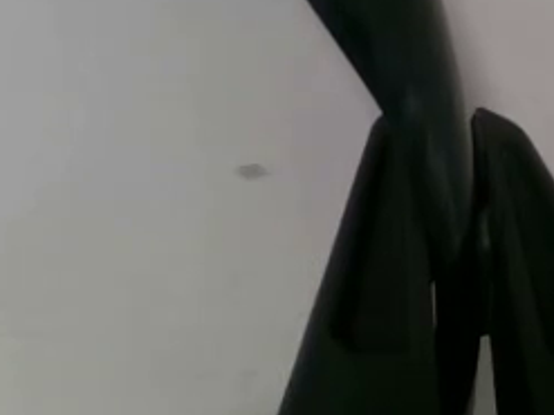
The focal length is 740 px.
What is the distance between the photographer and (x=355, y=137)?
0.12 m

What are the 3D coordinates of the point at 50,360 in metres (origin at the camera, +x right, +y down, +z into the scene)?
(-0.034, 0.023, 0.121)

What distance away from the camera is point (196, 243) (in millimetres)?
120

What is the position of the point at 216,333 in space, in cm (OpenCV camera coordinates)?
(-0.9, 2.0, 11.9)

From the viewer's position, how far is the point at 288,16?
121 mm

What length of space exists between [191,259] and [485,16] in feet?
0.21

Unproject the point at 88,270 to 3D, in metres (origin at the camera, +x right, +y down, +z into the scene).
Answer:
(-0.029, 0.010, 0.121)

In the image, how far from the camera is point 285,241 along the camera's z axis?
11.9cm

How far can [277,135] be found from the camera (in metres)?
0.12

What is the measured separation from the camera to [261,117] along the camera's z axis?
12.0cm

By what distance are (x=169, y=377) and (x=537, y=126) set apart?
0.07 meters

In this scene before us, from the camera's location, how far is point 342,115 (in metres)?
0.12

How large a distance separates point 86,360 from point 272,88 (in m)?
0.05

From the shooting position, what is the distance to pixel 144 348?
0.12 metres

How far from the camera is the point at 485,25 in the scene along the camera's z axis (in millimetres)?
118

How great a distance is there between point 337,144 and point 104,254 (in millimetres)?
41

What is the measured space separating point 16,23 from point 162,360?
0.196ft
